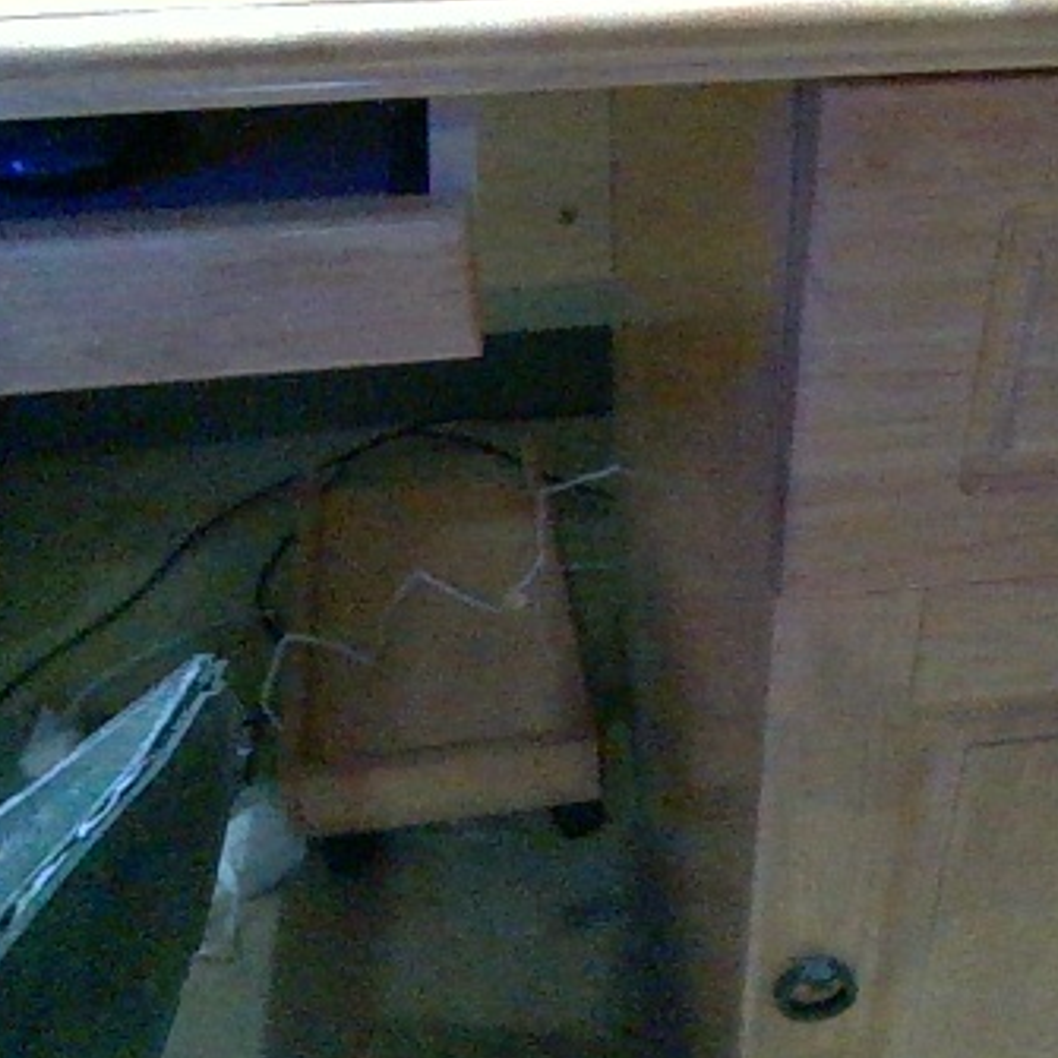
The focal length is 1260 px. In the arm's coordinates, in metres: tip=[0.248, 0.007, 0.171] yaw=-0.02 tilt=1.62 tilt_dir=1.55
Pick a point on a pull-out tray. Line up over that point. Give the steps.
Pull-out tray: pixel (39, 301)
Going straight down, the gripper lands at: (733, 788)
Gap right in the image ≈ -0.175 m
Gap up in the image ≈ 0.245 m
Image right, in the arm's axes = (cos(yaw), sin(yaw)) = (cos(-0.02), sin(-0.02)) = (1.000, -0.020)
Image up, in the arm's axes = (-sin(yaw), cos(yaw)) = (0.020, 1.000)
Move = gap right * image right + gap up * image up = -0.175 * (1.000, -0.020) + 0.245 * (0.020, 1.000) = (-0.170, 0.248) m
Target = tip + move = (0.248, 0.007) + (-0.170, 0.248) = (0.078, 0.255) m
Distance to move = sqrt((-0.170)^2 + 0.248^2) = 0.301 m
Lined up to begin with (within 0.02 m)? 0.301 >= 0.02, so no
